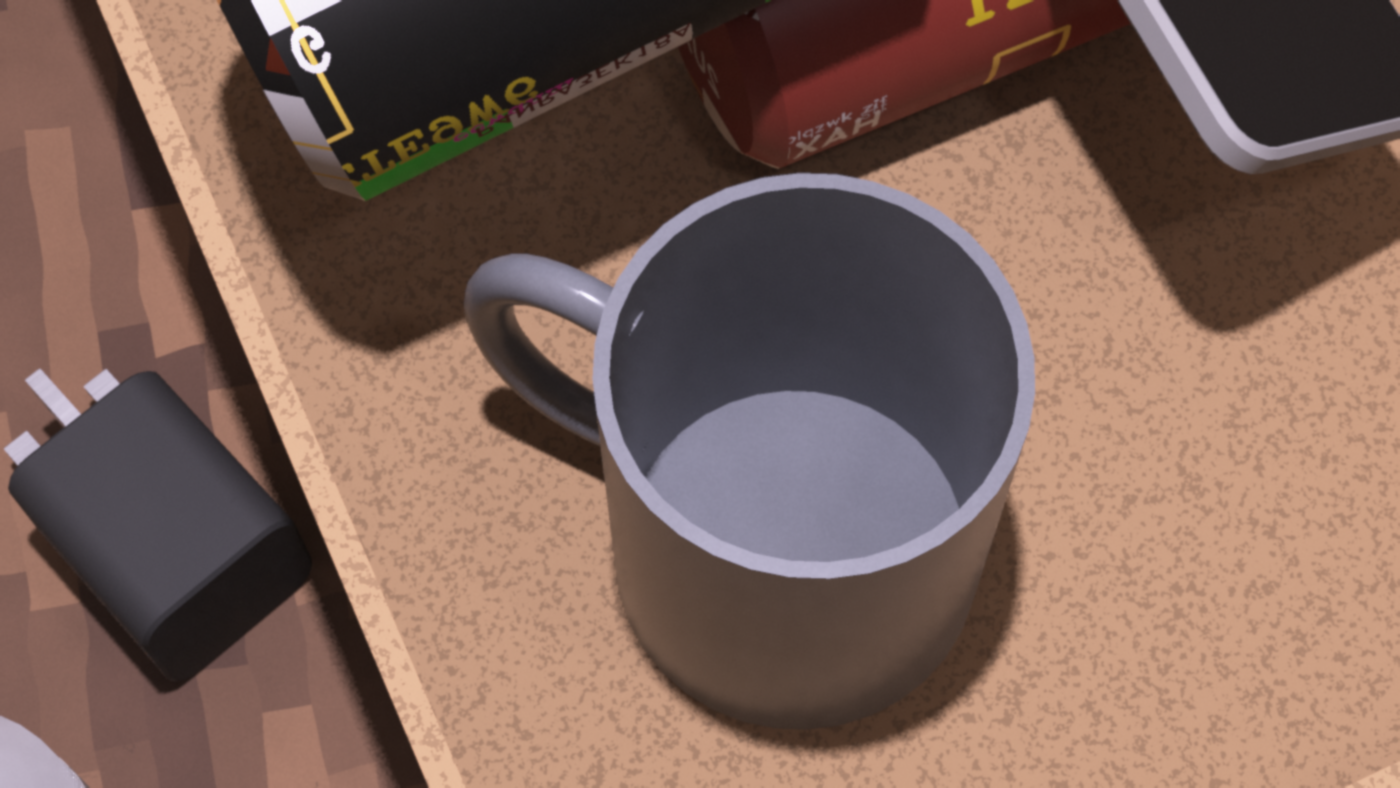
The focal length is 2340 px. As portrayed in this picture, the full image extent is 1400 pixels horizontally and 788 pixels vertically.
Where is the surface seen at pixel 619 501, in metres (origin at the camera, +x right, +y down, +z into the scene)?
(-0.015, 0.020, 0.436)

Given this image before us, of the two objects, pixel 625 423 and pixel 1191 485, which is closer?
pixel 625 423

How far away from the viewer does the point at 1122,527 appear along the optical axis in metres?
0.518

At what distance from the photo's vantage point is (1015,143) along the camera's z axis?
0.556 meters

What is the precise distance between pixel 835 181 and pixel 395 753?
0.161 meters

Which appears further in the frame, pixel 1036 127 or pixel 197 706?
pixel 1036 127

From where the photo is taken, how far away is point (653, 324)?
458 millimetres

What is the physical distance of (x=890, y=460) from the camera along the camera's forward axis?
1.706 ft

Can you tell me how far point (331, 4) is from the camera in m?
0.424

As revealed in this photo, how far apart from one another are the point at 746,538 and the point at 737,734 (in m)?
0.043

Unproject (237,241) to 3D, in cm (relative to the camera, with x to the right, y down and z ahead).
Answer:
(-10.8, -3.6, 54.7)

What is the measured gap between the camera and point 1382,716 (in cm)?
50.1

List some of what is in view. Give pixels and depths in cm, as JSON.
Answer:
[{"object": "mug", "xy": [788, 435], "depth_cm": 52.3}]

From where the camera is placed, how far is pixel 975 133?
1.828ft

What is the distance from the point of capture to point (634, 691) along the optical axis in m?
0.504

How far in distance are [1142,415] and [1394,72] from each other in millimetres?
94

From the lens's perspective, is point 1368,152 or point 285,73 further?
point 1368,152

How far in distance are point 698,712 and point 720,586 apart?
0.085 metres
